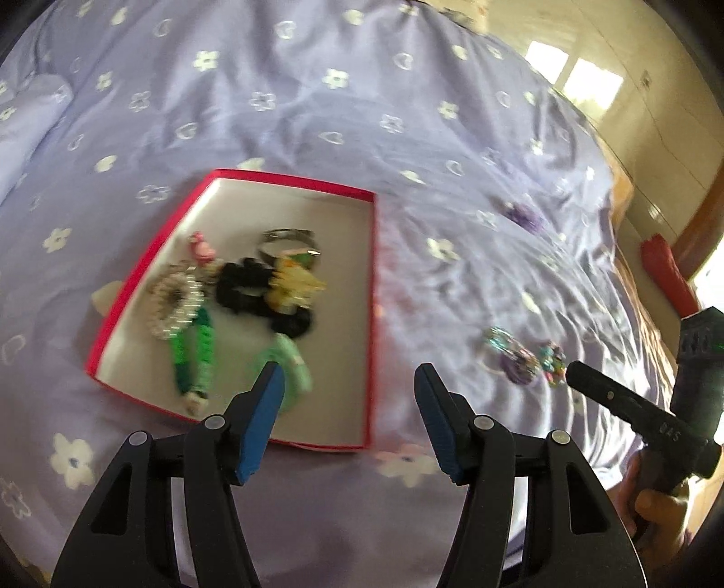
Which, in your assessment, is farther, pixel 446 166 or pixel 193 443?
pixel 446 166

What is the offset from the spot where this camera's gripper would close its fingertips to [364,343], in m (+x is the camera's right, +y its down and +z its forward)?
(0.013, 0.003, 0.096)

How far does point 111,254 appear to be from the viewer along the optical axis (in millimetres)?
207

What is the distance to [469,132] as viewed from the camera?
1.600 ft

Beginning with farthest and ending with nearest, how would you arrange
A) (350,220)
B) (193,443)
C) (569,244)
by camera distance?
(569,244) > (350,220) > (193,443)

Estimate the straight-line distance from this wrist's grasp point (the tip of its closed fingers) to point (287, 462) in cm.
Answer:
7.5

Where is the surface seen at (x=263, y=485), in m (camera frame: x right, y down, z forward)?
(-0.049, 0.108, 0.129)

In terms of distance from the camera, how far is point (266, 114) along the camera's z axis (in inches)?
15.12

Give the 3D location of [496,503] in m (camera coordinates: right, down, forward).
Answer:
(0.033, 0.046, 0.044)

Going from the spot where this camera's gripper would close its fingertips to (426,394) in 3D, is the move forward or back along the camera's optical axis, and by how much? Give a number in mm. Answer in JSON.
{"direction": "back", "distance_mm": 33}

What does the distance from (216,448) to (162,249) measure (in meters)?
0.235

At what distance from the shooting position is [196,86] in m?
0.318

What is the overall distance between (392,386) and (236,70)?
0.526m

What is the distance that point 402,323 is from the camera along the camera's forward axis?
25.1 cm

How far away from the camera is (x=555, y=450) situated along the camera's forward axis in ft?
0.181

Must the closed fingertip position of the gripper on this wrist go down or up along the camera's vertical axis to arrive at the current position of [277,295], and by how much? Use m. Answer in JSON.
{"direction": "up", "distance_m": 0.036}

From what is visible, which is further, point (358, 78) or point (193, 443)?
point (358, 78)

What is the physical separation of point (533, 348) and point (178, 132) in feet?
1.927

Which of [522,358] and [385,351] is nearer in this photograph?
[385,351]

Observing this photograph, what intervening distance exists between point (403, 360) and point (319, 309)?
83mm

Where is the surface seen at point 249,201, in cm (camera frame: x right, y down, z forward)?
(-12.0, -11.5, 30.7)

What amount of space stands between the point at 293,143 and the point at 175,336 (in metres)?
0.340

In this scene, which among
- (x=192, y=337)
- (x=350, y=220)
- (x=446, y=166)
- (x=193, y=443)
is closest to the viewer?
(x=193, y=443)

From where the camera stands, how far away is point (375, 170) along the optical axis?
15.29 inches

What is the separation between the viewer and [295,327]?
21.1 cm

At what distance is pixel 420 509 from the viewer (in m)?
0.130

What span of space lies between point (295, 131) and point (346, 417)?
1.373 ft
